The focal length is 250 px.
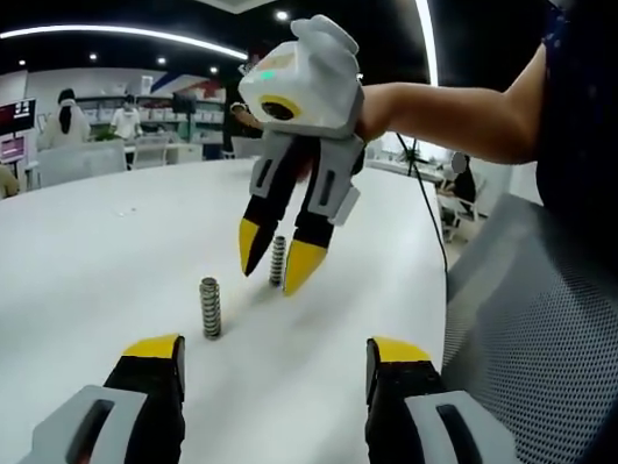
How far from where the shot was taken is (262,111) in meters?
0.16

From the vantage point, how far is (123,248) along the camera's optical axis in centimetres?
29.3

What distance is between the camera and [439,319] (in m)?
0.26

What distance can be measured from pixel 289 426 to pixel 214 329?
0.340 feet

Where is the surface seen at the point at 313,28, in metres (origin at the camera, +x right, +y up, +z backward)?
(0.007, 0.131, -0.120)

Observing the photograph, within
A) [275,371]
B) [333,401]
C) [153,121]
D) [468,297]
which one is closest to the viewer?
[333,401]

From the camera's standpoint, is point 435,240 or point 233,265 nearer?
point 233,265

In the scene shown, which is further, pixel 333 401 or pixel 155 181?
pixel 155 181

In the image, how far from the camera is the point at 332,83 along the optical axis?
136 millimetres

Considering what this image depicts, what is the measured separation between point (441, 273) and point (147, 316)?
413 mm

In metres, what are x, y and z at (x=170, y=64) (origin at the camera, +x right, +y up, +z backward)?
(-2.701, 3.415, -3.538)

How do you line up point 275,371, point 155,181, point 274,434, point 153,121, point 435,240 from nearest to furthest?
1. point 274,434
2. point 275,371
3. point 435,240
4. point 155,181
5. point 153,121

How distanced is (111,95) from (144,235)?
4.86 metres

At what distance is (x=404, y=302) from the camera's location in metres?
0.28

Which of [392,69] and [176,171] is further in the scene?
[392,69]

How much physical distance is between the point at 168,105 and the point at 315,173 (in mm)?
5076

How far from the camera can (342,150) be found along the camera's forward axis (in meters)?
0.18

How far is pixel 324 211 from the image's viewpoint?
0.588 feet

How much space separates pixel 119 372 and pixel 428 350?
250 mm

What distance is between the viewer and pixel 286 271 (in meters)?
0.19

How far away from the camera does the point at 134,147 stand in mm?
2300

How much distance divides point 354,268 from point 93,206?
0.60m

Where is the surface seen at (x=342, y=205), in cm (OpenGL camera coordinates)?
(2.5, 1.9, -17.7)
